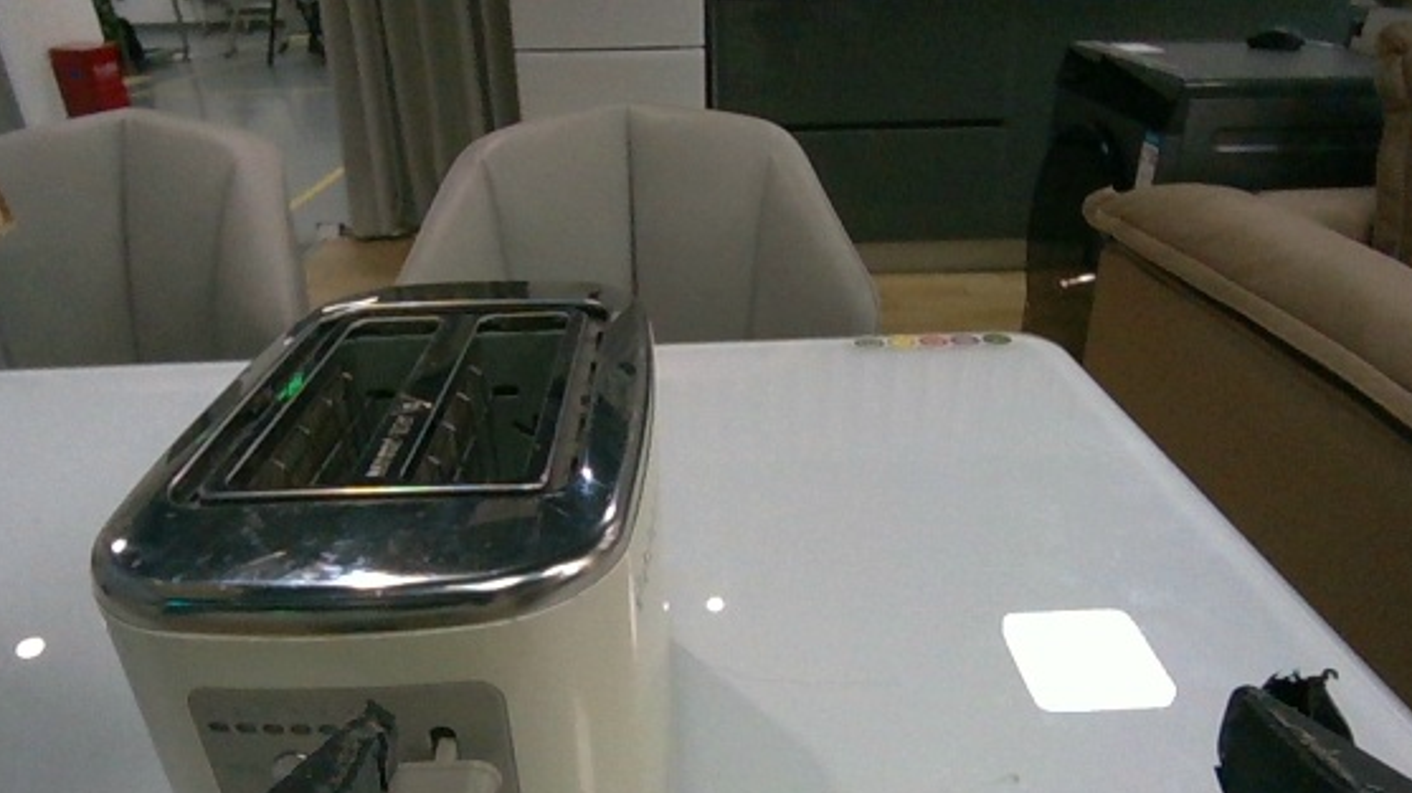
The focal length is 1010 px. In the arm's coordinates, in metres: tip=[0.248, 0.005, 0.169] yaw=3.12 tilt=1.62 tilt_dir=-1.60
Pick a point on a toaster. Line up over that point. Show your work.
Toaster: pixel (389, 639)
Where the gripper would land: below the image
Offset right in the image ≈ -0.082 m
Offset up in the image ≈ 0.124 m
Image right, in the arm's axes = (cos(yaw), sin(yaw)) = (cos(3.12), sin(3.12)) = (-1.000, 0.022)
Image up, in the arm's axes = (-sin(yaw), cos(yaw)) = (-0.022, -1.000)
Move = offset right * image right + offset up * image up = -0.082 * (-1.000, 0.022) + 0.124 * (-0.022, -1.000) = (0.079, -0.126) m
Target = tip + move = (0.248, 0.005) + (0.079, -0.126) = (0.327, -0.121) m
Distance to move = sqrt(0.079^2 + (-0.126)^2) = 0.149 m
Lined up before the move (within 0.02 m)? 0.149 >= 0.02, so no
